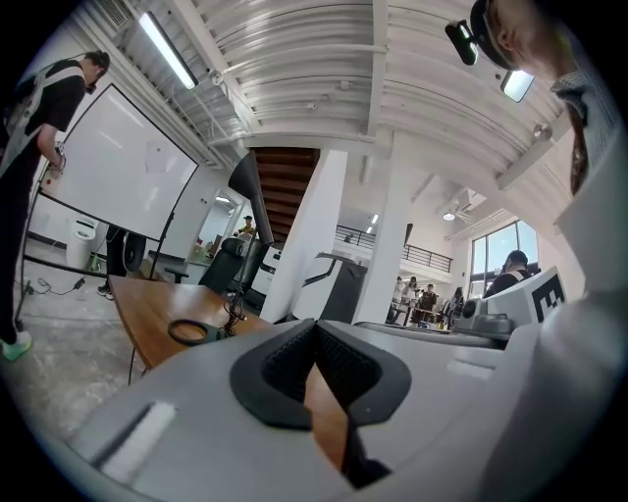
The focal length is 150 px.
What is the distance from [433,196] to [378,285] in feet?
23.598

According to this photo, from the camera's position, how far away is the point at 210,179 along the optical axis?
3065 millimetres

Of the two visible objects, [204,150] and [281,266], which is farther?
[204,150]

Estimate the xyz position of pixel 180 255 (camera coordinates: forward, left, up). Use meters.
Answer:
(2.811, 3.170, -0.151)

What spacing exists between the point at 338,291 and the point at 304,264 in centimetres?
71.4

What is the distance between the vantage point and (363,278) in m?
1.566

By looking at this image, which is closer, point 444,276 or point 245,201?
point 245,201

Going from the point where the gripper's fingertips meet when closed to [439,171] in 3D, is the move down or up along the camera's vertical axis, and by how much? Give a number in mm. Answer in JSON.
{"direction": "up", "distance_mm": 1069}

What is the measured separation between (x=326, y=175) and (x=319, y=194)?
330 mm

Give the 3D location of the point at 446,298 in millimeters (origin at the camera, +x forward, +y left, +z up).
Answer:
(6239, -7200, -2694)

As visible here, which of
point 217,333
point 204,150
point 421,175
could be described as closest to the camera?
point 217,333

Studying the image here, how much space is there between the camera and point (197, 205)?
9.702 ft

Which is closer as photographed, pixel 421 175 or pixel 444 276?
pixel 421 175

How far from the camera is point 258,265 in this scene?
2.721 metres

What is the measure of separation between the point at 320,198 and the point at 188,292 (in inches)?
71.85

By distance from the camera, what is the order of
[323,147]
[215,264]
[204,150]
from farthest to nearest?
[204,150]
[323,147]
[215,264]

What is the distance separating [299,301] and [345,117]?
2360mm

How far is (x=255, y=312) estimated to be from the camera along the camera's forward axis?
2005 mm

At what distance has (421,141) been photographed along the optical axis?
1.390 metres

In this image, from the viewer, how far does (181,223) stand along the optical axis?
2.642 m

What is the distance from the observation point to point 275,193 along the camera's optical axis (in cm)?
292.0

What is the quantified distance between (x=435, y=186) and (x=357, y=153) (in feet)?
19.063

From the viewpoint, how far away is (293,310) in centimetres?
166.5

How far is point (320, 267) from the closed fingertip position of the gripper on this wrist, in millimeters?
1630

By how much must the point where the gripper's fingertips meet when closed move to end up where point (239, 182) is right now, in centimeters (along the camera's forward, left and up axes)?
(31.6, 24.6, 26.7)

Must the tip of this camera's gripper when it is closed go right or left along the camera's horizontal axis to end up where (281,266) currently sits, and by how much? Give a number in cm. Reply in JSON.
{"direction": "left", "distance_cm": 35.3}

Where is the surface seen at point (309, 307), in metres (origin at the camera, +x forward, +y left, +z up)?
(1.617, 0.051, -0.664)
